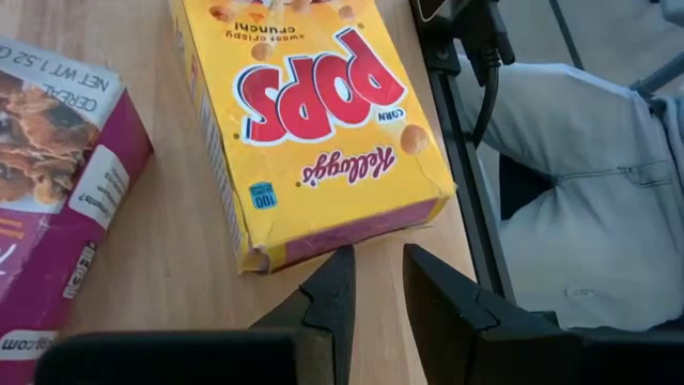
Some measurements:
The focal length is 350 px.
Of the surface at (639, 200) and the surface at (276, 143), which has the smaller depth?
Answer:
That's the surface at (276, 143).
Who's farther from the camera here, the surface at (177, 298) or the surface at (616, 227)?
Answer:
The surface at (616, 227) is farther.
Does the gap between the lens and the surface at (633, 301) exceed 23 cm?
Answer:
yes
Find the distance between the surface at (633, 301) and the surface at (639, 200). Give it in cm.
Answer:
I get 15.0 cm.
